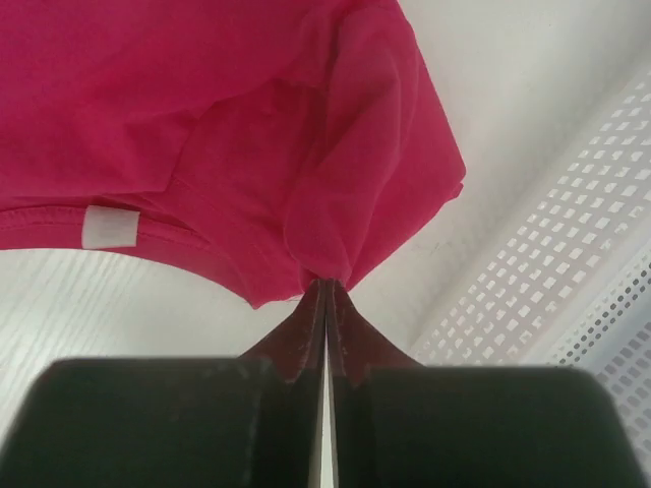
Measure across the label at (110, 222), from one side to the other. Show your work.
True span ≈ 2.1 cm
Opposite edges: (107, 247), (112, 207)
Apparent span = √((112 − 107)² + (247 − 207)²) = 40 px
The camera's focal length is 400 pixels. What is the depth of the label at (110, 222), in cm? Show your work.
Distance = focal length × true span / apparent span = 400 × 2.1 / 40 = 21.0 cm
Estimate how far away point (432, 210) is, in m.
0.235
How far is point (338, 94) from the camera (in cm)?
19.5
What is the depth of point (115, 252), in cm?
22.0
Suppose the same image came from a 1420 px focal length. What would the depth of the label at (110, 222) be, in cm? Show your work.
Distance = focal length × true span / apparent span = 1420 × 2.1 / 40 = 74.5 cm
